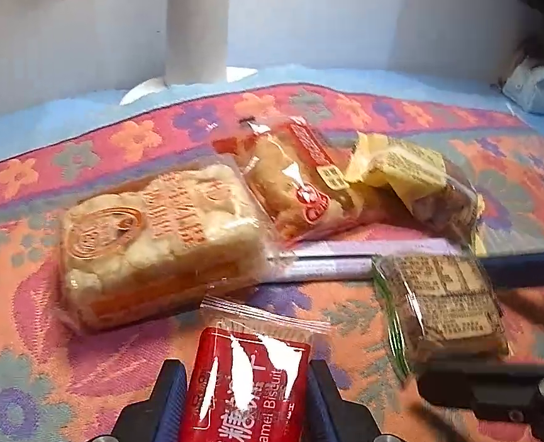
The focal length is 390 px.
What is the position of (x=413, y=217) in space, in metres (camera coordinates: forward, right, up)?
(0.207, 0.079, 0.003)

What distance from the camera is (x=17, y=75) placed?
10.84 inches

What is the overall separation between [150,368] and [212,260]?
46 millimetres

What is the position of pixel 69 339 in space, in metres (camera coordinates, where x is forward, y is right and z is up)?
(0.129, -0.078, -0.044)

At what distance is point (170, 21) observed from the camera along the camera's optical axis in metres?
0.25

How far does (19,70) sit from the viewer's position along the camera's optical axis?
27.3cm

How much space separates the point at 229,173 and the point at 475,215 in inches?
5.36

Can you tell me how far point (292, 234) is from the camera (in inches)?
6.76

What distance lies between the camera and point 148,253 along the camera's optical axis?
12.3 cm

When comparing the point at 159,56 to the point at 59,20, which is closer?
the point at 59,20

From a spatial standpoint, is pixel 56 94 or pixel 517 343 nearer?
pixel 517 343

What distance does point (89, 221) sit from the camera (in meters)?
0.13

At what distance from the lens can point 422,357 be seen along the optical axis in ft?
0.43

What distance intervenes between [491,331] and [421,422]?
0.158 ft

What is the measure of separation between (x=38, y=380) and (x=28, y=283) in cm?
5.0

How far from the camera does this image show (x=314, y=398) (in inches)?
3.89

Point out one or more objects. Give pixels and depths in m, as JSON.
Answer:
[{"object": "red caramel biscuit pack", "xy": [238, 431], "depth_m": 0.095}]

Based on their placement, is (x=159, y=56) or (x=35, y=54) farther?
(x=159, y=56)
